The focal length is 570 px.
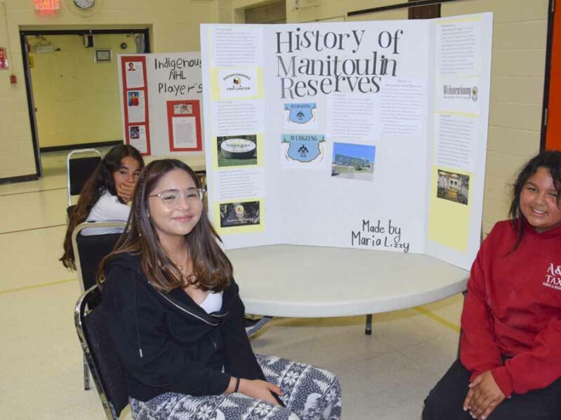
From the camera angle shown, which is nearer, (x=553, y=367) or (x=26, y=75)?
(x=553, y=367)

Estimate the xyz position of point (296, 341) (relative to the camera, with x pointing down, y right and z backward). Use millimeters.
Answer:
(709, 88, -3058)

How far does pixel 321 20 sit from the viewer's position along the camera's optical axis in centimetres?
671

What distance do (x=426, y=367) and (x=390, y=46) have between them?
1.56m

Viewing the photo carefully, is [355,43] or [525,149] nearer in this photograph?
[355,43]

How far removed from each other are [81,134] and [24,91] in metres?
3.40

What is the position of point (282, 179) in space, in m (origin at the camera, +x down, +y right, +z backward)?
(-0.12, 0.01, -2.22)

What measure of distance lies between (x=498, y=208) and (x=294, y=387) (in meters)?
3.49

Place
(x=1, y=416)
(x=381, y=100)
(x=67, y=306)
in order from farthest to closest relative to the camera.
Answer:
(x=67, y=306) > (x=1, y=416) > (x=381, y=100)

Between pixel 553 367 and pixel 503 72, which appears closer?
pixel 553 367

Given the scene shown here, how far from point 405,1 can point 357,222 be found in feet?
12.8

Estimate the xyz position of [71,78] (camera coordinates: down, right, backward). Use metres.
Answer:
(-2.49, -3.96, -11.10)

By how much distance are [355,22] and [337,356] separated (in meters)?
1.64

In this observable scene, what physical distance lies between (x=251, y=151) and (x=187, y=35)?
727cm

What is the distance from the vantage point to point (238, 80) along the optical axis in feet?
6.98

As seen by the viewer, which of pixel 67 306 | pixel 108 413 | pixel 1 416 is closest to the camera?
pixel 108 413

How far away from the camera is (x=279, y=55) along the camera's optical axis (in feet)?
7.01

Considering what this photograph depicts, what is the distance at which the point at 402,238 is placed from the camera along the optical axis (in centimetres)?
212

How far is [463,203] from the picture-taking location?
6.24 feet

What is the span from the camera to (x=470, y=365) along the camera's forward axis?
5.55 ft

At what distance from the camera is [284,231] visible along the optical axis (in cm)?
228

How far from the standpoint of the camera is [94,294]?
5.48ft

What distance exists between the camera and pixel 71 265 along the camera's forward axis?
279 centimetres
